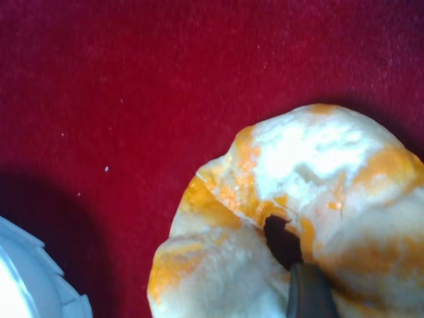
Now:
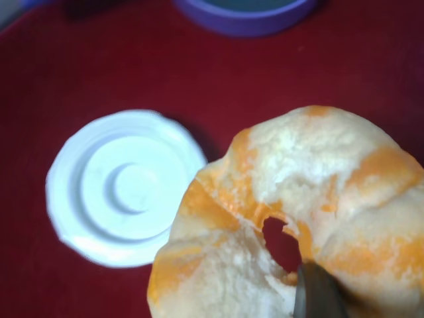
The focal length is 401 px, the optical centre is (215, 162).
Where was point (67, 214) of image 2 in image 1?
out of view
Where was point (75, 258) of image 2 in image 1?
out of view
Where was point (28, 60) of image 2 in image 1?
out of view
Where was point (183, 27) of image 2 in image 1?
out of view
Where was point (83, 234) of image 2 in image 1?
out of view
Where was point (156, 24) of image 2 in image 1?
out of view
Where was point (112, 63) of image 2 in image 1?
out of view
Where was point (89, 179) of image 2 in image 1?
out of view
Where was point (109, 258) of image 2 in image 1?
out of view
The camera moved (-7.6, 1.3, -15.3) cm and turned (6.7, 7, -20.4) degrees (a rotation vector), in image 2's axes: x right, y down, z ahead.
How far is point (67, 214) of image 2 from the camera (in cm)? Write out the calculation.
Match in image 1: out of view, so can't triangulate
Estimated depth ~ 27.0 cm
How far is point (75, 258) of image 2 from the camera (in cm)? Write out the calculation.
Match in image 1: out of view, so can't triangulate
Estimated depth ~ 29.9 cm
